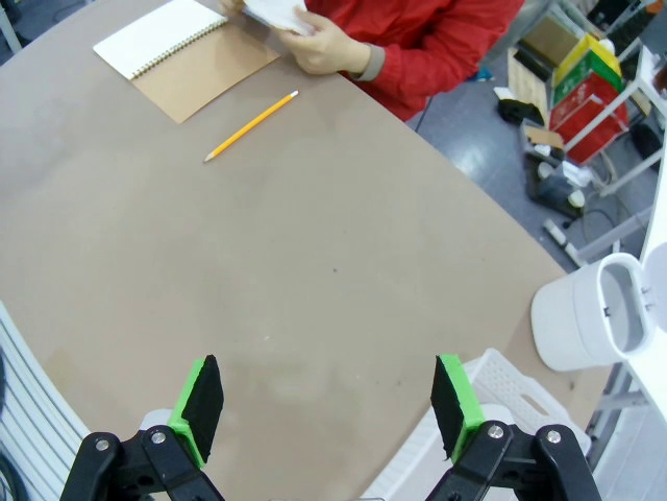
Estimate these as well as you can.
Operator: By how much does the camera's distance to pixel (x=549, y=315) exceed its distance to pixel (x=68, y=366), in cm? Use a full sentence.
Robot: The front-to-back separation from pixel (x=68, y=366) back to pixel (x=549, y=315) is 8.3 centimetres.
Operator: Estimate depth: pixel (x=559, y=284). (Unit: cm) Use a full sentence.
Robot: Looking through the camera, pixel (x=559, y=284) is about 44.2 centimetres away.
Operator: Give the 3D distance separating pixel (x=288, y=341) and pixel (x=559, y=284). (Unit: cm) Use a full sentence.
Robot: As the crow flies, pixel (x=288, y=341) to pixel (x=559, y=284) is 35.7 centimetres.
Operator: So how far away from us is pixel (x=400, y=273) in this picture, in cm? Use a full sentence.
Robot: The z-distance from the camera to pixel (x=400, y=273) is 46.6 centimetres.
